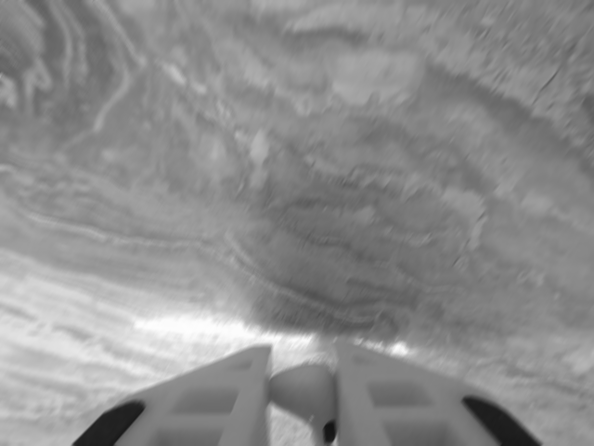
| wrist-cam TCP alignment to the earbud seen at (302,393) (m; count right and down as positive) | (+0.000, +0.002) |
